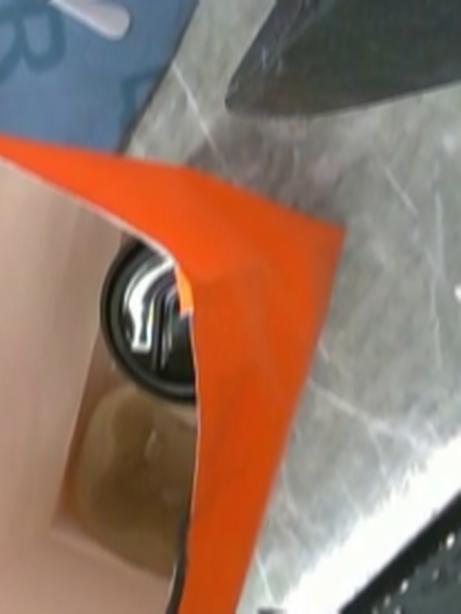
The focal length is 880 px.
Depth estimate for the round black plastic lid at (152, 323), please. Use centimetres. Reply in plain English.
39.8 centimeters, roughly.

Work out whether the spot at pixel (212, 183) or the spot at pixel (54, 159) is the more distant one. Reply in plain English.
The more distant is the spot at pixel (212, 183).

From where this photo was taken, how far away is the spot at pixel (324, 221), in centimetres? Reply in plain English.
I'd say 50.0 centimeters.

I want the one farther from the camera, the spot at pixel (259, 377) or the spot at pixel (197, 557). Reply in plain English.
The spot at pixel (259, 377), I'd say.

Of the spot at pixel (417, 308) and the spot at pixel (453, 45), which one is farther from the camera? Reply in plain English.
Farther: the spot at pixel (417, 308)

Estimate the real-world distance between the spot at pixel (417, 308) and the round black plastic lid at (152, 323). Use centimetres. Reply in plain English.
About 16.9 centimeters.

